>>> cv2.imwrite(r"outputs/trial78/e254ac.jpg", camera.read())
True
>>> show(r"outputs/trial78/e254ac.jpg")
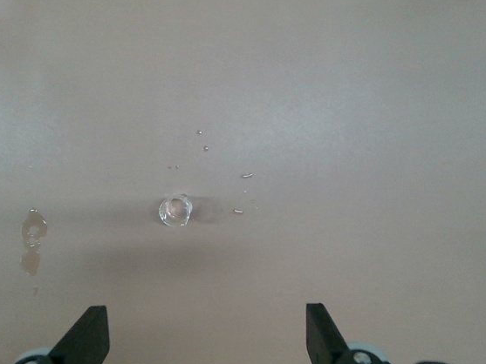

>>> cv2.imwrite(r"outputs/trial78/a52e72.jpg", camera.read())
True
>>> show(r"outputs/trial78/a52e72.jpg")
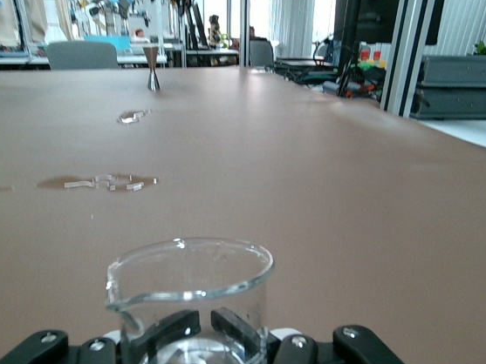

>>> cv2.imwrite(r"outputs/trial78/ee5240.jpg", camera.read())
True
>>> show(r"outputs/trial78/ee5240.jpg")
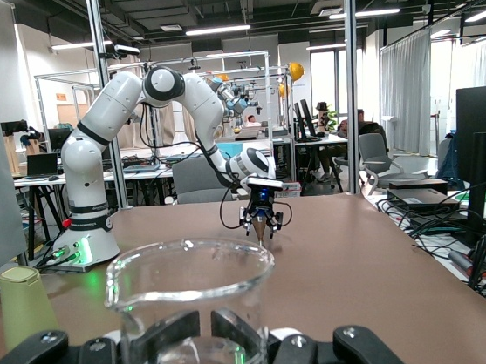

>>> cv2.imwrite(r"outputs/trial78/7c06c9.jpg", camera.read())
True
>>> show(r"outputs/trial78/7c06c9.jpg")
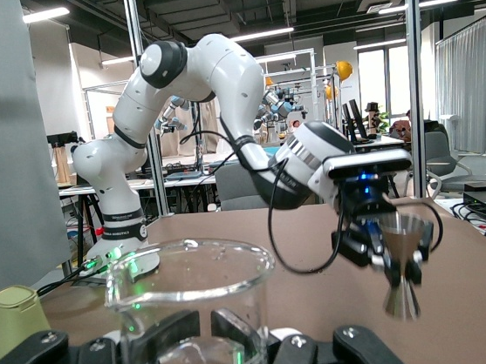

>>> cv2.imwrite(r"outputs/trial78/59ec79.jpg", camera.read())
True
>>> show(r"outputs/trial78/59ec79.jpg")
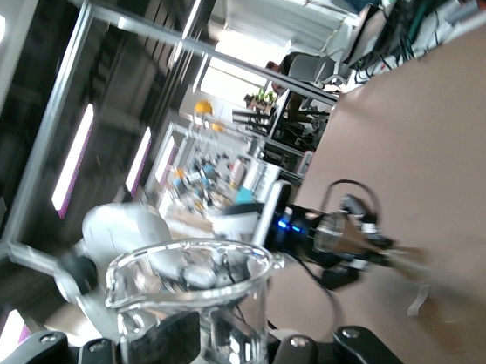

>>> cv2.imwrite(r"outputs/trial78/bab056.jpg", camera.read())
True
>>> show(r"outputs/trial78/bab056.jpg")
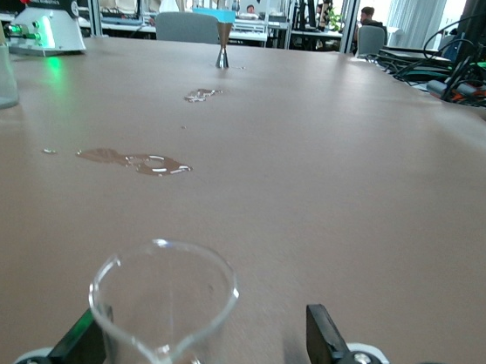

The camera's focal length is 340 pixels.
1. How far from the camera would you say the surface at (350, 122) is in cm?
Maybe 54.2 cm.
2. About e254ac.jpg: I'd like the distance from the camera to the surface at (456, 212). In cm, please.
That's 63.2 cm.
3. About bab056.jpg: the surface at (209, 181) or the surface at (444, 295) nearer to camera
The surface at (444, 295) is in front.
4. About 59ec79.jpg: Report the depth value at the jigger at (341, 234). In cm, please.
Close to 39.6 cm.
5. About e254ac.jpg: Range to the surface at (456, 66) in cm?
Estimated at 61.3 cm.
